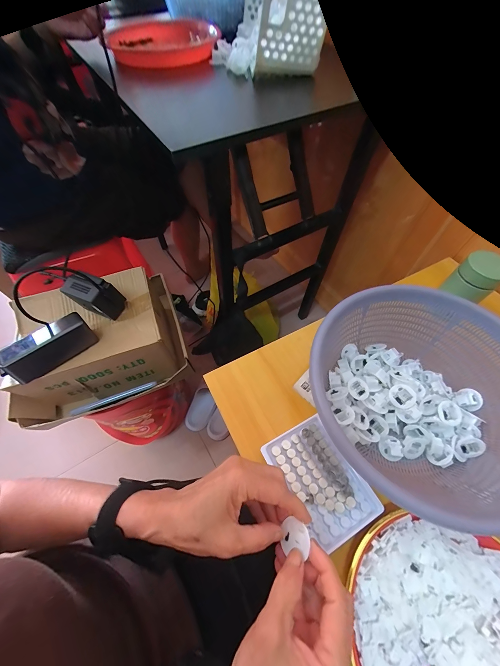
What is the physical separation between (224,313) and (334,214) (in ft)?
1.259

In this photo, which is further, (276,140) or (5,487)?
(276,140)

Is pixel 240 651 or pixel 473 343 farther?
pixel 473 343

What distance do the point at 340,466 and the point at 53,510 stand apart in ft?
1.016

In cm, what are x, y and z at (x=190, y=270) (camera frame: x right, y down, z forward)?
(-26.3, -27.8, 113.8)

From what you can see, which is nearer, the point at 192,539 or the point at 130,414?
the point at 192,539

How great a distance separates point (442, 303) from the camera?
0.376m

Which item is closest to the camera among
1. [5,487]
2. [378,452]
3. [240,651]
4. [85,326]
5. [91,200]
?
[240,651]

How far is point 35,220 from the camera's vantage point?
52.0 centimetres

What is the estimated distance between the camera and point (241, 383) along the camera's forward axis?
0.410 m

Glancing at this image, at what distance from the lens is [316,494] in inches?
12.06

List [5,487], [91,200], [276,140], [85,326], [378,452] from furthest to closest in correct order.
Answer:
[276,140] > [91,200] > [85,326] > [378,452] > [5,487]

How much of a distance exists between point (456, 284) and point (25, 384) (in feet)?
2.408

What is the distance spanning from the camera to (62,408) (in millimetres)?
540

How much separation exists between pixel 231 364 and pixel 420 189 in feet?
1.920

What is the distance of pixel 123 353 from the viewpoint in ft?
1.459

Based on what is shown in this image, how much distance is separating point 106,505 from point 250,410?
8.16 inches

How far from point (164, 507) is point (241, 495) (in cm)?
7.1

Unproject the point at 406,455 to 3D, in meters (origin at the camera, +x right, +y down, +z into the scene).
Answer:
(0.217, 0.169, 0.355)

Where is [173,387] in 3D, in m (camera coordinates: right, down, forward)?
(-0.205, 0.147, 0.689)

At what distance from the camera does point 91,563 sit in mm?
287

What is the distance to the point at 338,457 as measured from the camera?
335 millimetres

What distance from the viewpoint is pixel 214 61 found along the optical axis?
1.770ft
